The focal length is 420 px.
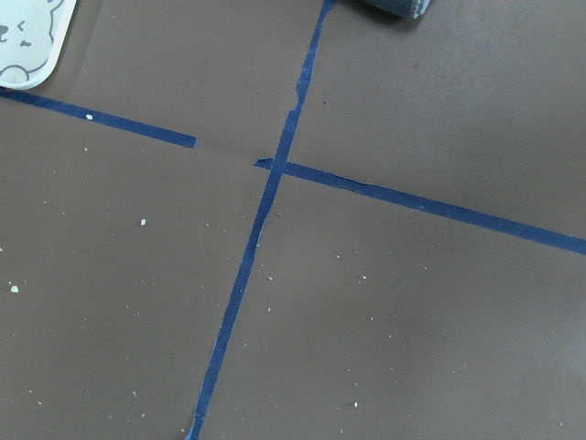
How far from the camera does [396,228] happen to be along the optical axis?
313 millimetres

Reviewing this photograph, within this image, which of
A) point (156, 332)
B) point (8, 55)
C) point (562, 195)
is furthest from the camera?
point (8, 55)

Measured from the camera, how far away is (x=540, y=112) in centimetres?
30.5

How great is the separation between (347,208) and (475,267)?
10.0cm

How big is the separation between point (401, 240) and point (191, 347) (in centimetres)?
18.0

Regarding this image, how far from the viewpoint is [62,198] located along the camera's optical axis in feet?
1.187

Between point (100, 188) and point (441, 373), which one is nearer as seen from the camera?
point (441, 373)

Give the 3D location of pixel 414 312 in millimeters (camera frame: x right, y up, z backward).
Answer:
(86, -67, -305)

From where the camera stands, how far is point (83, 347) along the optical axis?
1.129 feet

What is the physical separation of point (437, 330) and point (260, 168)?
17.8cm

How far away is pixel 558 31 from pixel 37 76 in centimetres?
42.4

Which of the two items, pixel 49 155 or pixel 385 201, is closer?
pixel 385 201

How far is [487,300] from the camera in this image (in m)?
0.297

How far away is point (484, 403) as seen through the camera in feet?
0.953

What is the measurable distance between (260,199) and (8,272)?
0.754 ft

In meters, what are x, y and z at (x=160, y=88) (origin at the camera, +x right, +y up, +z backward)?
(-0.113, 0.110, -0.357)

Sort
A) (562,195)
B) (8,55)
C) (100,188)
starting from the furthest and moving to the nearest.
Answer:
(8,55)
(100,188)
(562,195)

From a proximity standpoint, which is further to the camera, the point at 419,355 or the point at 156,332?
the point at 156,332

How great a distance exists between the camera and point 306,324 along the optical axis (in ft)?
1.038

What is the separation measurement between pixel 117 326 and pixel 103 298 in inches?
1.03

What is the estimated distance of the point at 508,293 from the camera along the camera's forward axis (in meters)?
0.296

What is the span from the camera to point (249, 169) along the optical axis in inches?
13.26

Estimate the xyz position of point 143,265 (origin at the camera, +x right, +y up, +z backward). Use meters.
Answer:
(-0.122, -0.038, -0.343)
